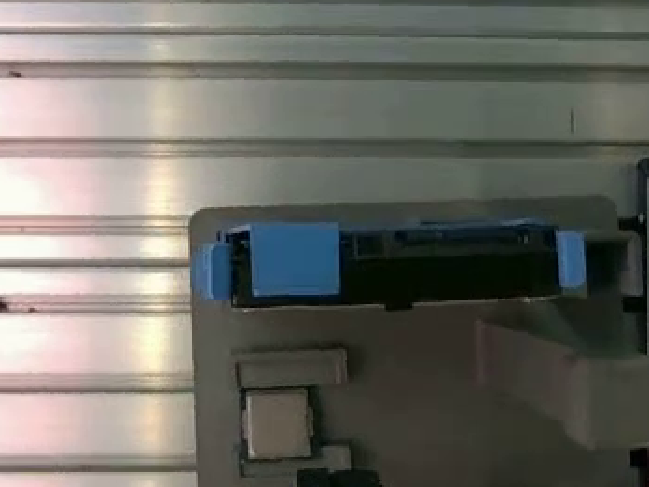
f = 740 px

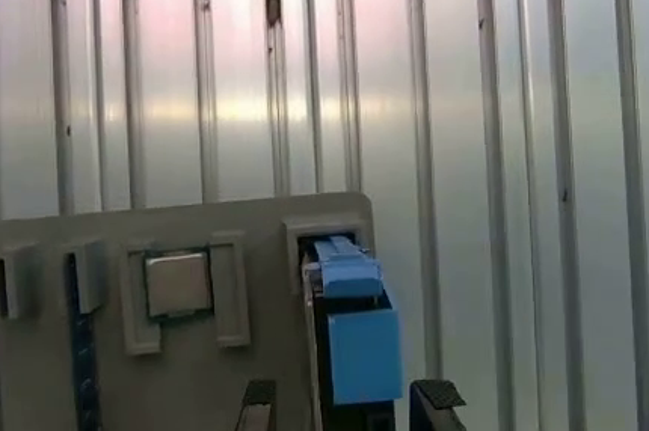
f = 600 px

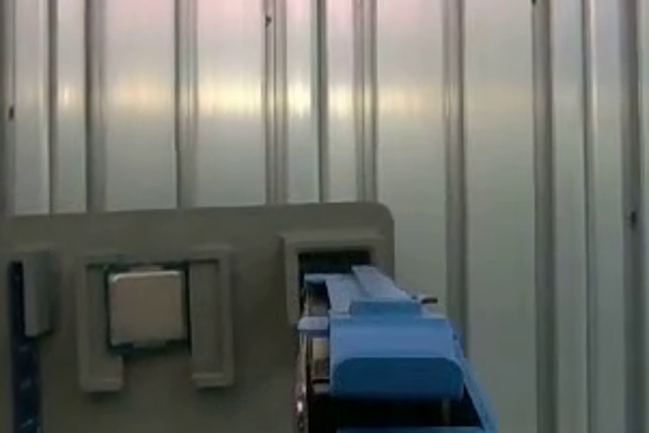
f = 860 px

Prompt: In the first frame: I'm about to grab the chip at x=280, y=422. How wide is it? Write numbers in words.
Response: thirty-three millimetres

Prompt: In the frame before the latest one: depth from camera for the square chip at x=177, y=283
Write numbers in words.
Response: three hundred thirteen millimetres

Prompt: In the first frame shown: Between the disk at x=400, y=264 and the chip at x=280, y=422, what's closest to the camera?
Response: the disk

